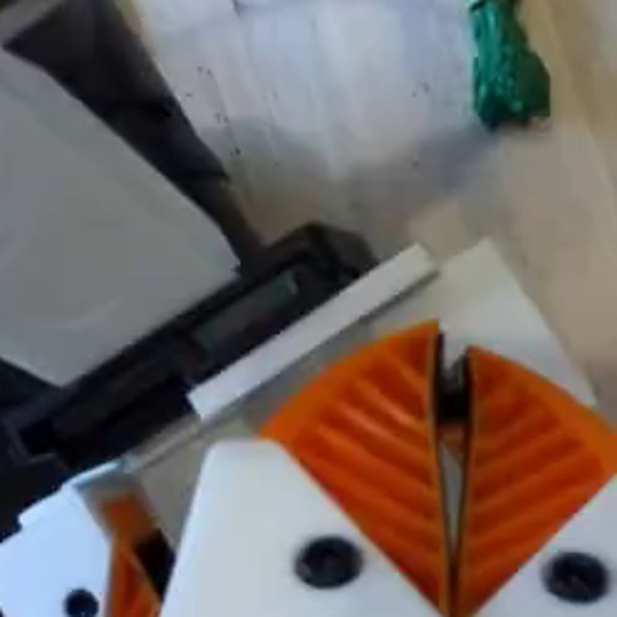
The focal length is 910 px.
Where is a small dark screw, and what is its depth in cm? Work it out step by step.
Position in the image: (328, 566)
Edge pixels: (296, 562), (360, 562)
Size in pixels = 360 - 296 = 64 px
True size ~ 1.0 cm
Distance from the camera = focal length * true size / size in pixels = 910 * 1.0 / 64 = 14.2 cm
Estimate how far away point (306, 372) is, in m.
0.227
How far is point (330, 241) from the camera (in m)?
0.226
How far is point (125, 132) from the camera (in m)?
0.237
